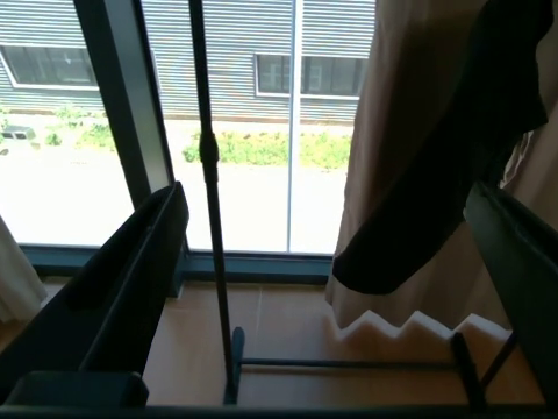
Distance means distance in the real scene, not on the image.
* **dist the spot at pixel x=59, y=64 to the spot at pixel x=288, y=132:** 0.66 m
* **camera depth of the spot at pixel x=100, y=42:** 0.86 m
* **the spot at pixel x=288, y=132 depth (from camera):** 1.16 m
* **the spot at pixel x=0, y=80 camera depth:** 1.13 m
* **the spot at pixel x=117, y=76 depth (from camera):** 0.92 m
